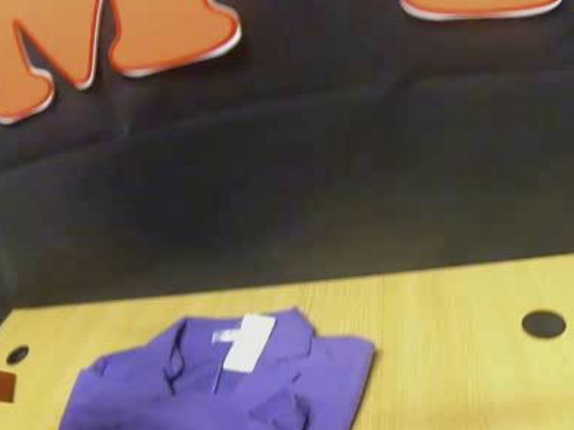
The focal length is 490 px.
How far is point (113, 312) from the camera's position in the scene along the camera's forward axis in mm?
771

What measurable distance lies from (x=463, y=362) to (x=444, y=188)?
0.235 m

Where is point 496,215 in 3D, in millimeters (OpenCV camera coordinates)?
(263, -4, 558)

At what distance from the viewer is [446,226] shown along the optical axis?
1.917ft

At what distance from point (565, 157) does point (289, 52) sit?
0.340 metres

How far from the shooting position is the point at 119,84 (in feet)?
1.622

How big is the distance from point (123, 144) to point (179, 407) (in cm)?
34.5

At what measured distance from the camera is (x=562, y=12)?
372 mm

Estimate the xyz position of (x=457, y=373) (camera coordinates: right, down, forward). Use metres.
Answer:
(0.178, 0.192, 0.456)

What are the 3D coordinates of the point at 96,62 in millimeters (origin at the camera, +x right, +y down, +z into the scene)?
(-221, -192, 476)

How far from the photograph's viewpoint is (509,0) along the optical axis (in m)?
0.377

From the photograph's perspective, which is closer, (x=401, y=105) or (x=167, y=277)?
(x=401, y=105)

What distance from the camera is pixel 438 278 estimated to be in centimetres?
63.7

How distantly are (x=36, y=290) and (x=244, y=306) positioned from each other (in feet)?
1.343

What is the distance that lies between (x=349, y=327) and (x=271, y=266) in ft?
0.516

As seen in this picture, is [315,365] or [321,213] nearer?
[315,365]

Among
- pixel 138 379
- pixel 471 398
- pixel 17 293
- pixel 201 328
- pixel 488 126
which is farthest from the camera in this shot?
pixel 17 293

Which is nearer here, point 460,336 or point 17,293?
point 460,336

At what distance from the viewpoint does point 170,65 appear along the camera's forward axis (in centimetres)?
47.2

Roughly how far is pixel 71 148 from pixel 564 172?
61.2 centimetres

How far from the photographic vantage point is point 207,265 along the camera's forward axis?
690 mm

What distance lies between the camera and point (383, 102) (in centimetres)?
47.6

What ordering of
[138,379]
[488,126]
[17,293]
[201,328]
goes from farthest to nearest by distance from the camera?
1. [17,293]
2. [201,328]
3. [138,379]
4. [488,126]
